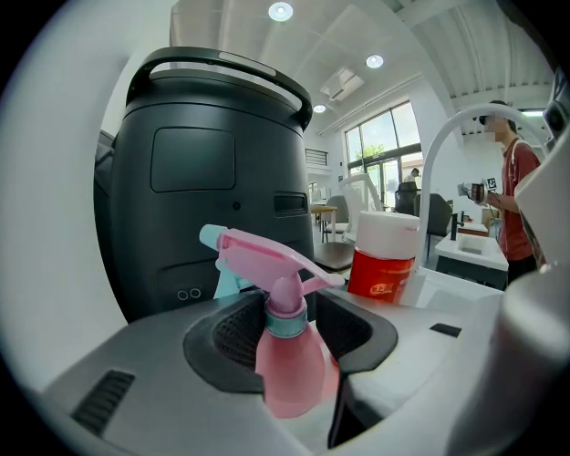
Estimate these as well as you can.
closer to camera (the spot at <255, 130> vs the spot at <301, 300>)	the spot at <301, 300>
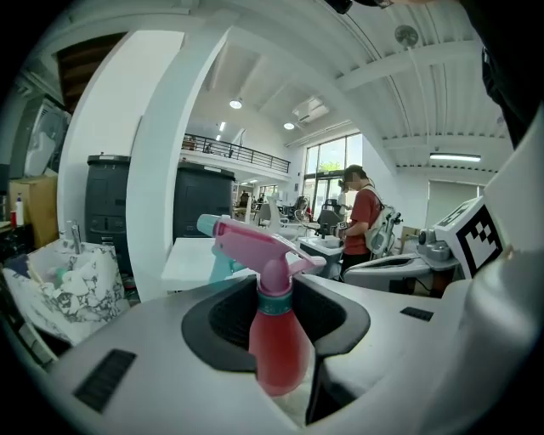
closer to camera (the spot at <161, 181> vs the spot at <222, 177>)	the spot at <161, 181>
